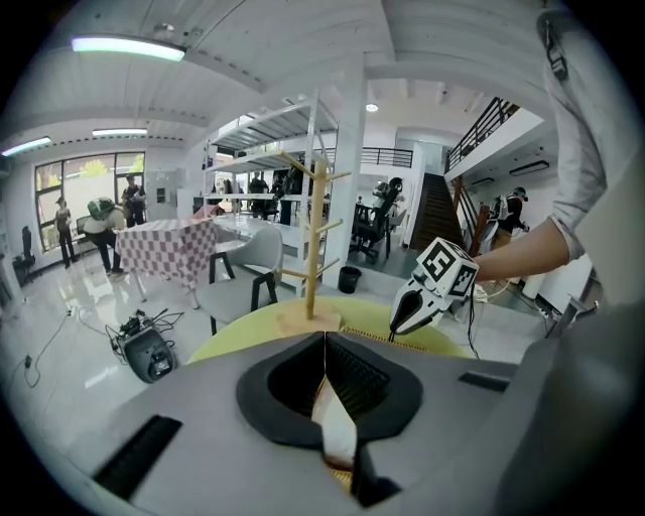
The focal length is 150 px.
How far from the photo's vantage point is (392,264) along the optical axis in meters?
2.054

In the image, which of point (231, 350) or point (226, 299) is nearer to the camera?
point (231, 350)

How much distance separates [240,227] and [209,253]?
1.674 feet

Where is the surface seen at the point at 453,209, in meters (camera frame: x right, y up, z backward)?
(3.806, 1.380, -3.555)

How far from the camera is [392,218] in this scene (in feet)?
6.948

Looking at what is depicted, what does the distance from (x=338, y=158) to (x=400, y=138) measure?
21.813ft

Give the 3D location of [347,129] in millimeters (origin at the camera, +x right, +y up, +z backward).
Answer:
(250, 1300, -1286)

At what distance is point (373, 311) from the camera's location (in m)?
0.416

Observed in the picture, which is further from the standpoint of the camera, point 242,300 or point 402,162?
point 402,162

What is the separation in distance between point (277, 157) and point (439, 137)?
769.6 centimetres

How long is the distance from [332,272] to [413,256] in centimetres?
171.7

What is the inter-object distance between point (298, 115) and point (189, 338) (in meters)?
2.204

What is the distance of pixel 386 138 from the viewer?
211.21 inches

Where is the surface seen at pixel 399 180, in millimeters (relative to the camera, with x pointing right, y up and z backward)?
(950, 934, -1659)

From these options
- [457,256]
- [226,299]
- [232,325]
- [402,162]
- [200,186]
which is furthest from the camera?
[402,162]

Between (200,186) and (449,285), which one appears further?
(200,186)

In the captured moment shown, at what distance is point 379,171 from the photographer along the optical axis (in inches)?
232.62

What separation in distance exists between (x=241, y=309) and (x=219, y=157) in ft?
20.158

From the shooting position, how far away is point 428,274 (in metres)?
0.230

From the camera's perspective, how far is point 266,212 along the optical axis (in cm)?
316.9

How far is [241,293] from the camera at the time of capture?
854mm

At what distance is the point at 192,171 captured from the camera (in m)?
3.442

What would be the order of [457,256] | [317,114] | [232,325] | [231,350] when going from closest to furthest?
[457,256]
[231,350]
[232,325]
[317,114]
